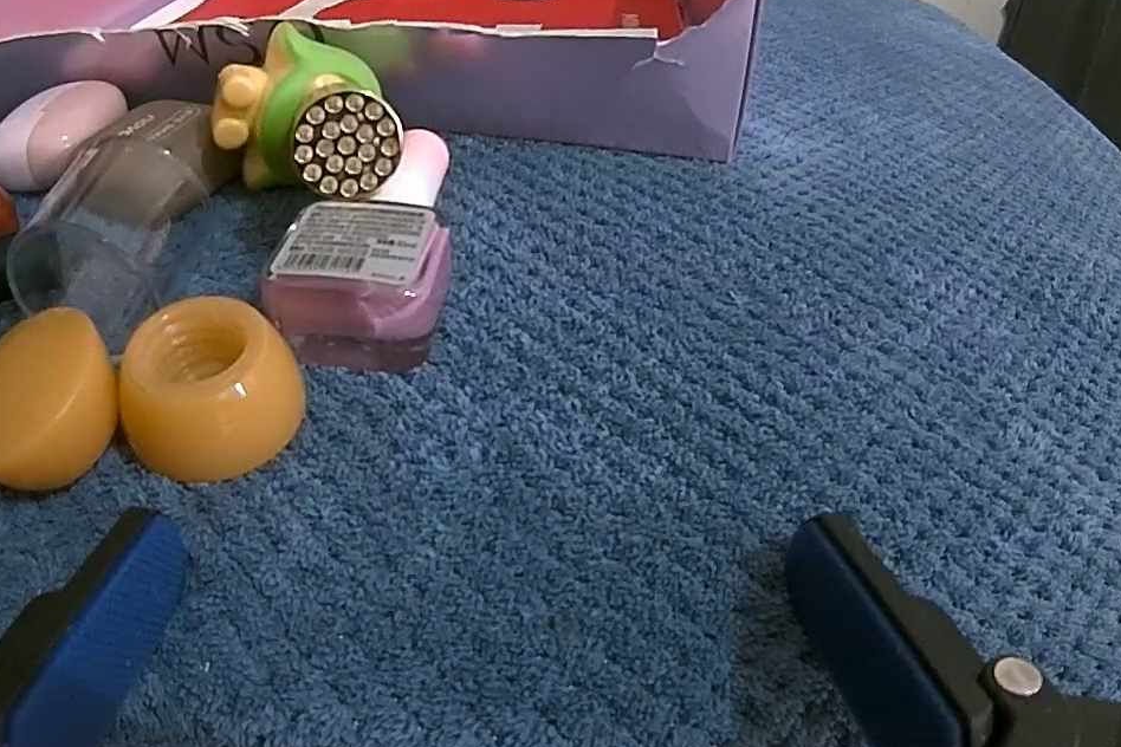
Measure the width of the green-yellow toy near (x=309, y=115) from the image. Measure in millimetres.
46 millimetres
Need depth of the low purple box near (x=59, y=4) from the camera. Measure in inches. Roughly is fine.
12 inches
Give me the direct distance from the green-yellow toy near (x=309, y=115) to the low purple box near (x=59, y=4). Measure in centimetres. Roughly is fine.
25 centimetres
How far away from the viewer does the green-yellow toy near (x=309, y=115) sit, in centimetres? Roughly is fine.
16 centimetres
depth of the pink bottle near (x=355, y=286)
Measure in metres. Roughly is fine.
0.14 metres
